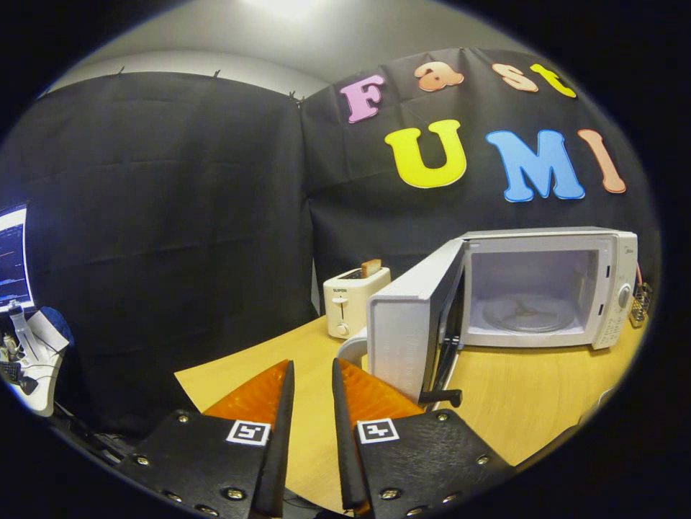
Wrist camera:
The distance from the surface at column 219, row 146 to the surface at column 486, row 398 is 120 centimetres.
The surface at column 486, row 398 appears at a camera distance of 26 centimetres.
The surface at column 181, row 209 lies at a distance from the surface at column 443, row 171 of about 97 centimetres.
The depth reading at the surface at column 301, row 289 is 108 centimetres.
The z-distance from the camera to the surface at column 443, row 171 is 77 centimetres.
